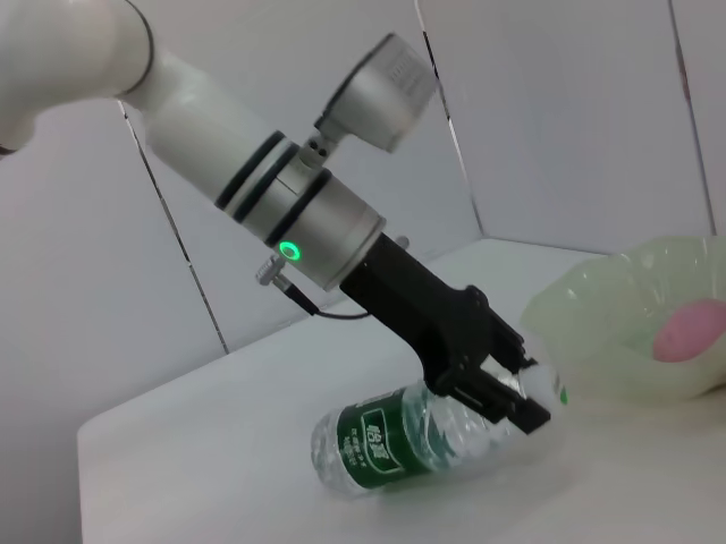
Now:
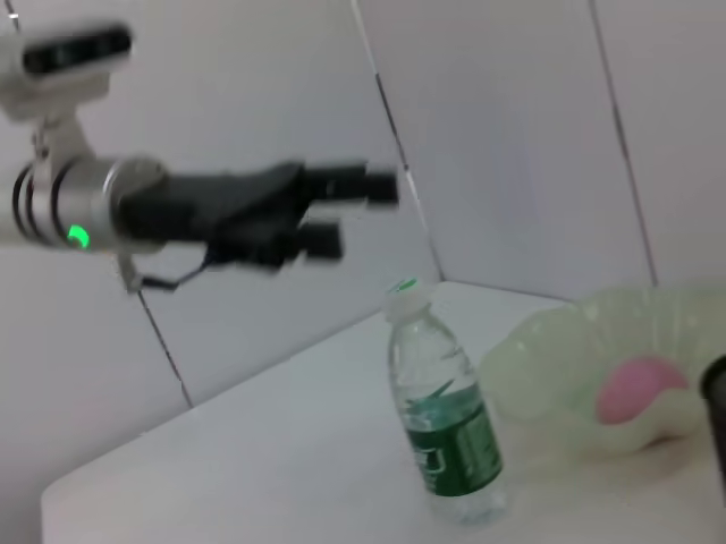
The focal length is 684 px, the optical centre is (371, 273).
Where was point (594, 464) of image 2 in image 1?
[648, 407]
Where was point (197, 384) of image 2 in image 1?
[233, 333]
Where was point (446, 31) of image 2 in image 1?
out of view
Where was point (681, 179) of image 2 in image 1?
out of view
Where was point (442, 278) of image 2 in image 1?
[484, 235]
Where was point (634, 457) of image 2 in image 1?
[691, 400]
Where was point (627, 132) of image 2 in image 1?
[693, 69]
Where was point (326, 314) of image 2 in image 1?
hidden
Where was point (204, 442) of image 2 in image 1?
[240, 385]
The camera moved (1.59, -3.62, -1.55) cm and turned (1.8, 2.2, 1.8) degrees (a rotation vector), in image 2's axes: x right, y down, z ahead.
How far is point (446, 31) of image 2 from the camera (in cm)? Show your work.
Match in image 1: out of view, so can't triangulate
Depth by eye: about 78.8 cm
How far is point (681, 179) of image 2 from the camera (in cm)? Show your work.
Match in image 1: out of view, so can't triangulate
Depth by eye: about 59.9 cm
